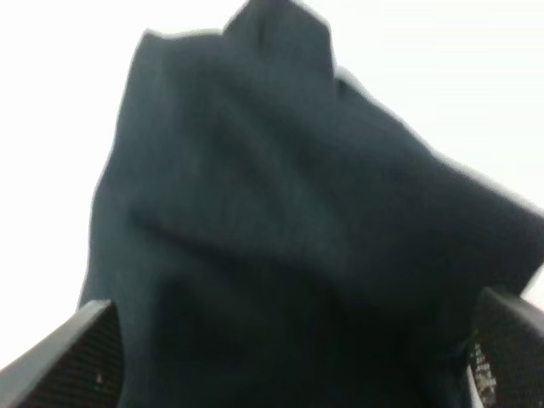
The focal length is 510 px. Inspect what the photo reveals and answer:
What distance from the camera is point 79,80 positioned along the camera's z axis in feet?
0.833

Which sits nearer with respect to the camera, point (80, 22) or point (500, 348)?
point (500, 348)

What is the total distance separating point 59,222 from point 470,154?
19.4 centimetres

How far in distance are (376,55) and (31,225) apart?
0.187m

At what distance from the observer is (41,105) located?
24.7cm

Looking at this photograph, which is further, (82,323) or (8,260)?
(8,260)

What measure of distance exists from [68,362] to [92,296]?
12.0cm

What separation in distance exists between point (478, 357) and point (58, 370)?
3.55 inches

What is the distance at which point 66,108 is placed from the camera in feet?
0.812

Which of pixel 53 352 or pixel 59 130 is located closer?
pixel 53 352

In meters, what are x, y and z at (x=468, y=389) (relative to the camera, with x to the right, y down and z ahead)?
(0.070, 0.066, 0.189)

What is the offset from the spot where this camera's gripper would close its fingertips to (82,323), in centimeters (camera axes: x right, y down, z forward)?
(-4.3, -0.6, -1.7)

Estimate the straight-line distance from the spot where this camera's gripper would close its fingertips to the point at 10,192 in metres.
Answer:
0.164

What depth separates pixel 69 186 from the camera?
0.762 ft

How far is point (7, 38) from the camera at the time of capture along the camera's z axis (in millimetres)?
259

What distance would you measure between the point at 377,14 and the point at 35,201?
0.199 m

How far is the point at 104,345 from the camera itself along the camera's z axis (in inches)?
4.41

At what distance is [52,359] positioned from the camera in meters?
0.093

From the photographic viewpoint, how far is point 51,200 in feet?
0.753

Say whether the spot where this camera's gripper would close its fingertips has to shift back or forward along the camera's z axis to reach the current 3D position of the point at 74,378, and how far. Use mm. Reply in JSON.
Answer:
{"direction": "back", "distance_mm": 26}

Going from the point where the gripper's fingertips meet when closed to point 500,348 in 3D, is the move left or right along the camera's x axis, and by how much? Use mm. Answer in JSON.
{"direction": "right", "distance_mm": 44}

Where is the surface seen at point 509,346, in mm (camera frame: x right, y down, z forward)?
(47, 28, 106)

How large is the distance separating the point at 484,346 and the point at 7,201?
0.659 ft

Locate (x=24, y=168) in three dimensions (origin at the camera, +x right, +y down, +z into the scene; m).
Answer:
(-0.114, -0.017, 0.234)

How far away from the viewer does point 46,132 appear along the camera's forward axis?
0.794 feet
